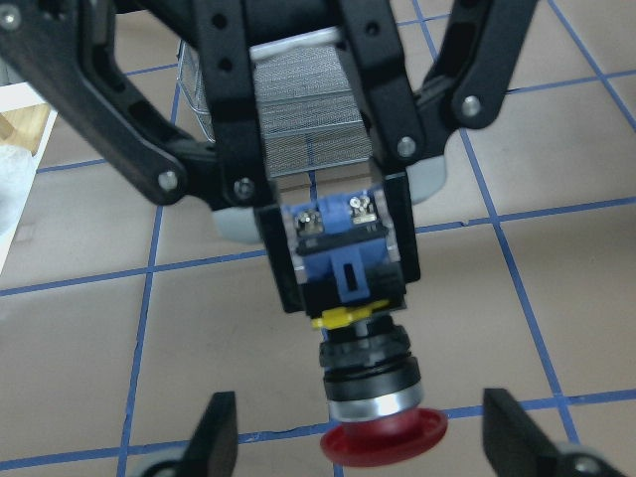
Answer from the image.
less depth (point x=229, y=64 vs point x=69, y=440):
Point x=229, y=64
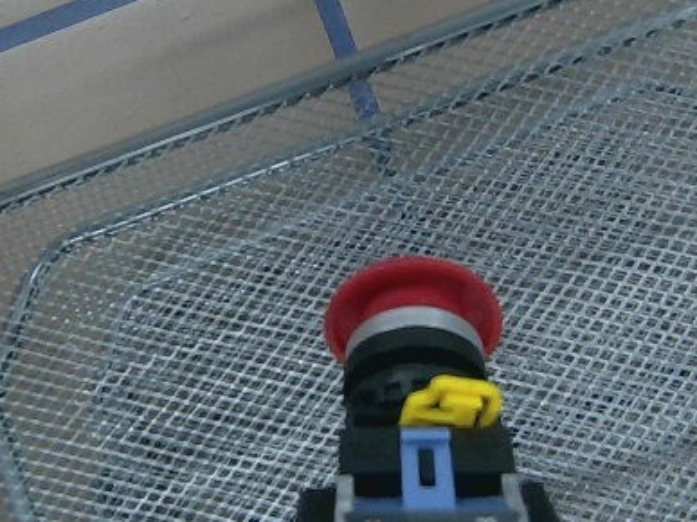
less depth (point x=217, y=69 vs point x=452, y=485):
Point x=452, y=485
